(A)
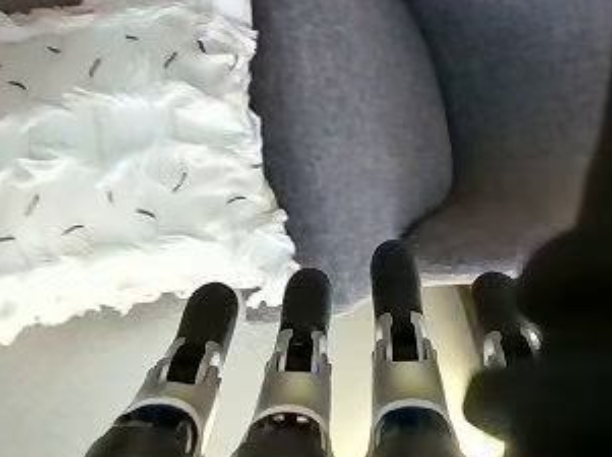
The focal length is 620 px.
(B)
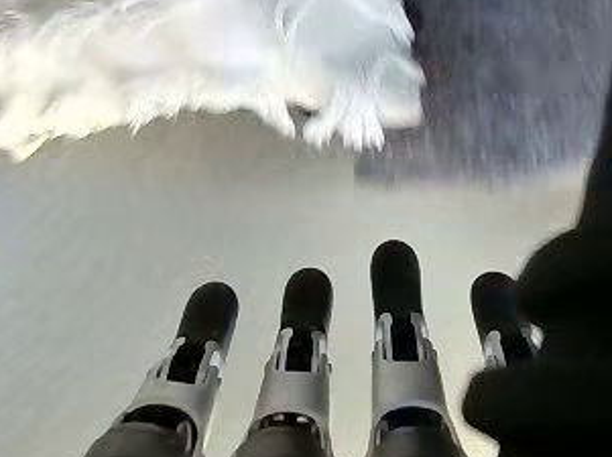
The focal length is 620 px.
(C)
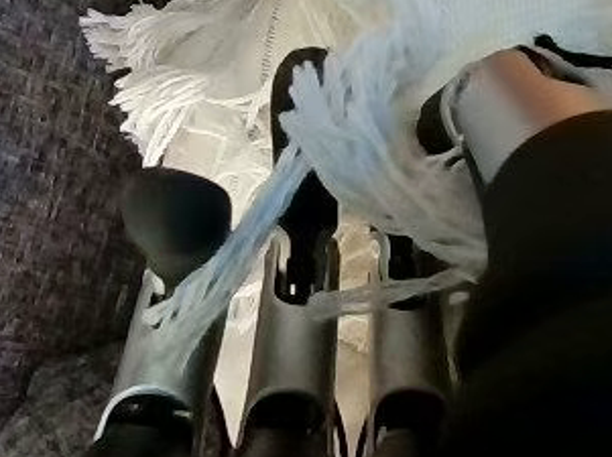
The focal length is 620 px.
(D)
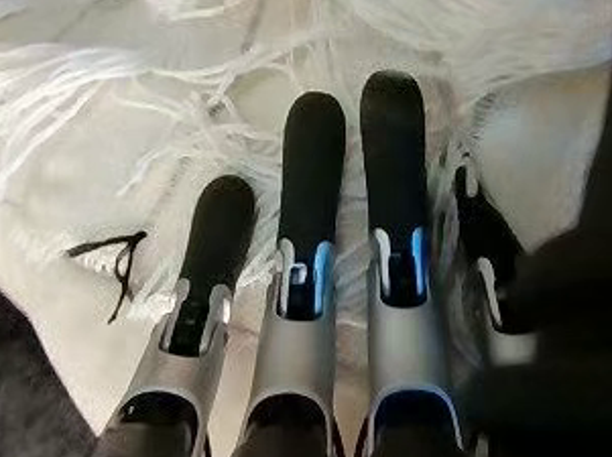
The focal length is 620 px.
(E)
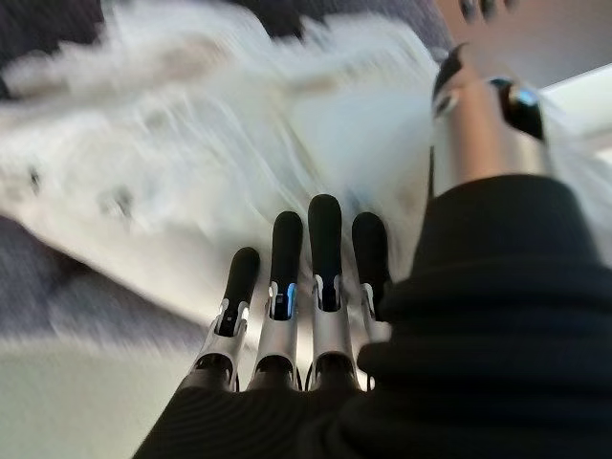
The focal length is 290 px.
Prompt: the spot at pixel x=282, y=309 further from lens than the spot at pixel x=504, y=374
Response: yes

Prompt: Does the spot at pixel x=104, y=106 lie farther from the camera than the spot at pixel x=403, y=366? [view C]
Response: yes

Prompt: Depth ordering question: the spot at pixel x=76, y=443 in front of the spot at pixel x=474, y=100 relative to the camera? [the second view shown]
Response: no

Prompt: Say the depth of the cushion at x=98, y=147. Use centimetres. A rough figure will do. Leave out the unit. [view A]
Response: 67

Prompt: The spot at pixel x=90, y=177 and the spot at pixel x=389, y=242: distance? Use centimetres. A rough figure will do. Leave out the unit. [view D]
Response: 10

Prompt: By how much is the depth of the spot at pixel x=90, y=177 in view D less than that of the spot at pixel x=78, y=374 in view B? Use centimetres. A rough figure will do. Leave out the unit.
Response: 40

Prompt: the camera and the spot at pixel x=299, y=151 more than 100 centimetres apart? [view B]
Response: no

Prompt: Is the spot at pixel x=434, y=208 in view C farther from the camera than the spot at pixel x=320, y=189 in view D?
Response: no

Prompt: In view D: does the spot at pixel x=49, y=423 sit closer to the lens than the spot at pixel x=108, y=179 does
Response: no

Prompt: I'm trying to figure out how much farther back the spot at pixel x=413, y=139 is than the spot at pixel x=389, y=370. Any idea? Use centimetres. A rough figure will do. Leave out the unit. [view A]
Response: 90

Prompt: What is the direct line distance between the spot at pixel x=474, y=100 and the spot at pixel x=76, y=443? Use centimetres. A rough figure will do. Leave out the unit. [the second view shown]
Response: 45

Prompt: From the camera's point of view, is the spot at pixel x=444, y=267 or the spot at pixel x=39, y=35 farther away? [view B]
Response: spot at pixel x=444, y=267

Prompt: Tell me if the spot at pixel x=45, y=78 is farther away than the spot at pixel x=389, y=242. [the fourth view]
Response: yes

